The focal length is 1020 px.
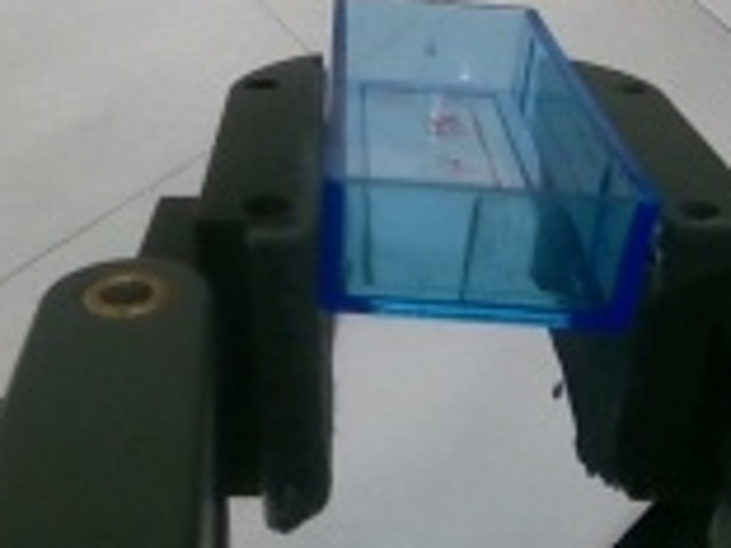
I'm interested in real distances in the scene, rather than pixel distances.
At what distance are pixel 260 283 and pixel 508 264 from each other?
0.072ft

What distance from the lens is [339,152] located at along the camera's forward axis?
97 millimetres

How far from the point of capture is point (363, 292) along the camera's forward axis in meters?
0.09

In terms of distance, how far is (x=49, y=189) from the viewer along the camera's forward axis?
0.638 feet

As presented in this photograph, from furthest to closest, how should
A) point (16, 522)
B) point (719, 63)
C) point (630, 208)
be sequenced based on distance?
point (719, 63) > point (630, 208) > point (16, 522)

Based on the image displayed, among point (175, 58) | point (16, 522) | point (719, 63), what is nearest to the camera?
point (16, 522)

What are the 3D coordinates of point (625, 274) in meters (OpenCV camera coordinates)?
(0.022, 0.000, 0.088)

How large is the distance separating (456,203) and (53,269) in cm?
12.0

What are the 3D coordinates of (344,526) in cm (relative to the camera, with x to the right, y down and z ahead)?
(-0.4, 4.4, 17.9)

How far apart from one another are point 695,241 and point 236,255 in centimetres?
3.9

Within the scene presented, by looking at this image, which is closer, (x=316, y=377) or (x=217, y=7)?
(x=316, y=377)

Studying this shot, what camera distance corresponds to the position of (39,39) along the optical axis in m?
0.21

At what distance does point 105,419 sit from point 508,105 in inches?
3.05

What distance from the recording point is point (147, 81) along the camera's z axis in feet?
0.69

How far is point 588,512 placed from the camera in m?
0.19

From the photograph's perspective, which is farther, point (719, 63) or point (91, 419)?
point (719, 63)

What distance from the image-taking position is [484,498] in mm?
187

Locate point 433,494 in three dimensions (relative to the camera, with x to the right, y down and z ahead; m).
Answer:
(0.012, 0.040, 0.185)

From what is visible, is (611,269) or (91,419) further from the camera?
(611,269)

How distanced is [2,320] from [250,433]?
4.21 inches

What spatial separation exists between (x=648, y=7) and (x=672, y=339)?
180 mm

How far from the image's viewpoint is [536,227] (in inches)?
3.49

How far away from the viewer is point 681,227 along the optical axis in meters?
0.09
